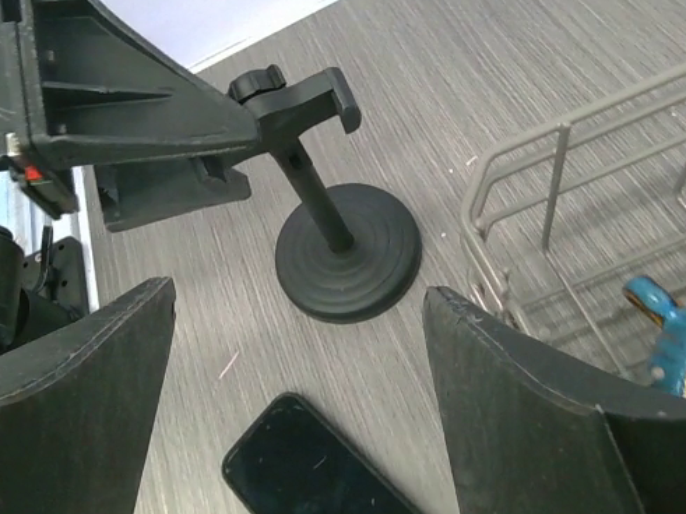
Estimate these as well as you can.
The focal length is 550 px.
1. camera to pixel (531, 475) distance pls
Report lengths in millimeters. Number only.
82
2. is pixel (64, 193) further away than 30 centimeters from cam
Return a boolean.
False
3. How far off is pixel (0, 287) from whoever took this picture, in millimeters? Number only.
346
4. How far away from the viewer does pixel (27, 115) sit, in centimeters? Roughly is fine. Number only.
18
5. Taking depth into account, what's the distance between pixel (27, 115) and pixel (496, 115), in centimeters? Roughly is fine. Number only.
36
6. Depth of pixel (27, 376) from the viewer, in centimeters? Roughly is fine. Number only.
8
